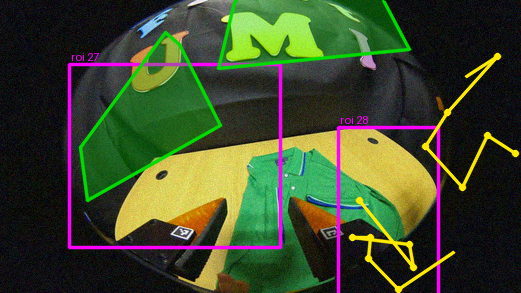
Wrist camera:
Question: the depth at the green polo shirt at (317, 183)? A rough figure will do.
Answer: 0.26m or so.

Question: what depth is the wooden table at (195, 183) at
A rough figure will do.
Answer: Roughly 0.31m.

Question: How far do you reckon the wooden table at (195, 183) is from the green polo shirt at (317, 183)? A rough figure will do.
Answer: Best guess: 0.31m.

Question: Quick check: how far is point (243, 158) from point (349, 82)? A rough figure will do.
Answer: Estimated: 0.52m.

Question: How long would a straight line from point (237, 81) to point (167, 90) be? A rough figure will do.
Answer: Best guess: 0.26m.

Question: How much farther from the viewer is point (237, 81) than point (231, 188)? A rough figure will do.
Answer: My estimate is 0.06m.

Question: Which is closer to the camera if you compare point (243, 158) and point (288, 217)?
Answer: Point (288, 217) is the nearer one.

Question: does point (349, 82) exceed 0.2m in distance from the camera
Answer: yes

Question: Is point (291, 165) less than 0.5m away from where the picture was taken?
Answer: yes

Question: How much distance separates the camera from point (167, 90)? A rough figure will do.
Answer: The camera is 0.33m from point (167, 90).

